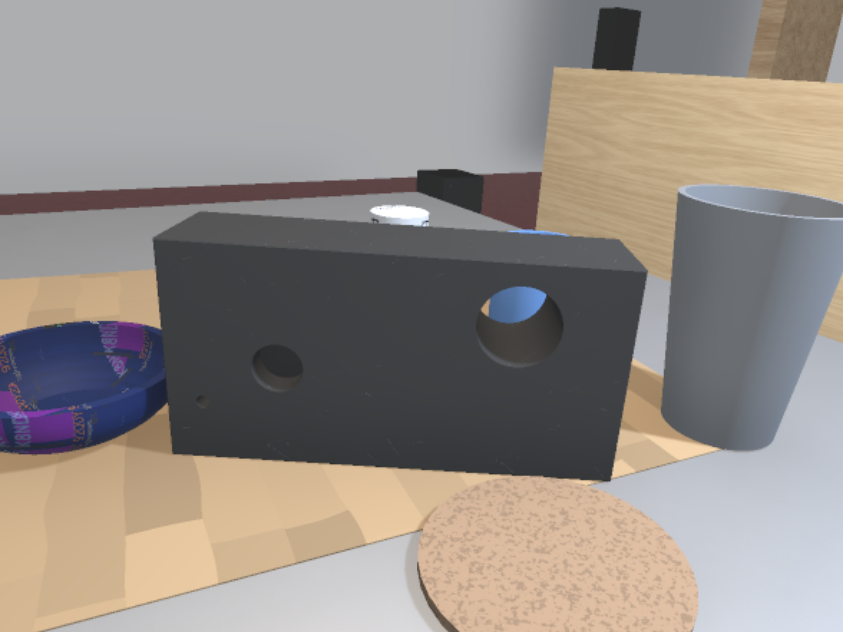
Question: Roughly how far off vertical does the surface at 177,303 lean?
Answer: 0°

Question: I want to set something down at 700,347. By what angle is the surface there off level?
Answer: 84°

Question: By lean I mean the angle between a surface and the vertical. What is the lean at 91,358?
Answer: 37°

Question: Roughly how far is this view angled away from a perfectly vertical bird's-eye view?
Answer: 69°

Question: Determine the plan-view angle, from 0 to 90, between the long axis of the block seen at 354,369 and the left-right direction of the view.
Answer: 3°

